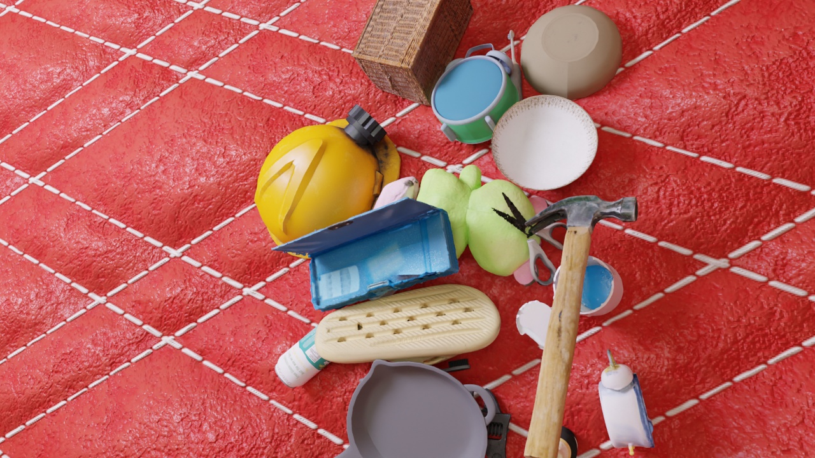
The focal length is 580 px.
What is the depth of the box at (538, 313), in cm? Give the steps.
Opposite edges: (520, 334), (613, 267)
Actual size ≈ 14.7 cm
Apparent size = √((613 - 520)² + (334 - 267)²) = 115 px
Depth = focal length · actual size / apparent size = 580 · 14.7 / 115 = 74.1 cm
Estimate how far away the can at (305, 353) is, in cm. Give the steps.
Opposite edges: (274, 370), (315, 336)
Actual size ≈ 7.9 cm
Apparent size = √((315 - 274)² + (370 - 336)²) = 53 px
Depth = focal length · actual size / apparent size = 580 · 7.9 / 53 = 86.5 cm
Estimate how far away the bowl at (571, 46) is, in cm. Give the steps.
Opposite edges: (520, 52), (621, 52)
Actual size ≈ 15.2 cm
Apparent size = 621 - 520 = 101 px
Depth = focal length · actual size / apparent size = 580 · 15.2 / 101 = 87.3 cm
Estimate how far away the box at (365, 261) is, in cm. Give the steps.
Opposite edges: (273, 249), (458, 269)
Actual size ≈ 24.8 cm
Apparent size = √((458 - 273)² + (269 - 249)²) = 186 px
Depth = focal length · actual size / apparent size = 580 · 24.8 / 186 = 77.3 cm
